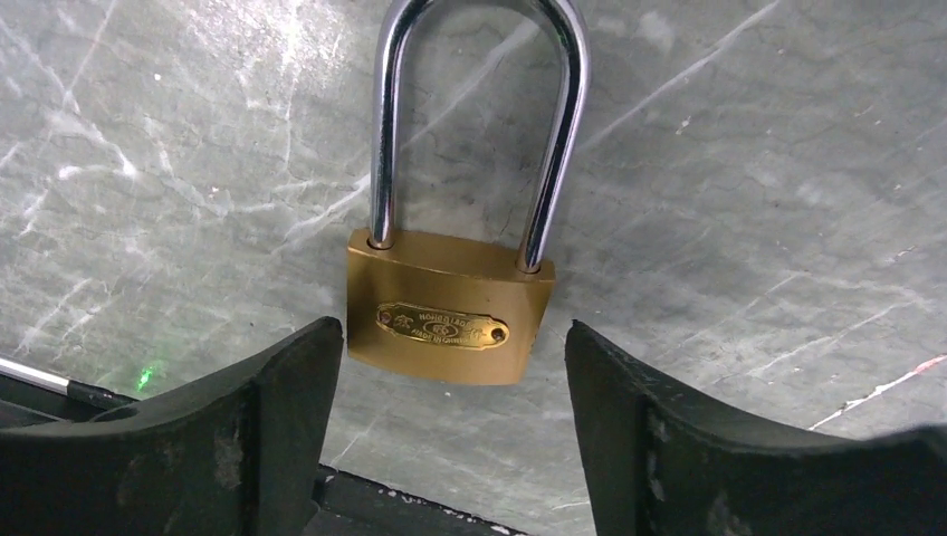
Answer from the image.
What is the separation between the fingertips and the brass padlock @ <448, 293>? Answer in mm.
22 millimeters, roughly.

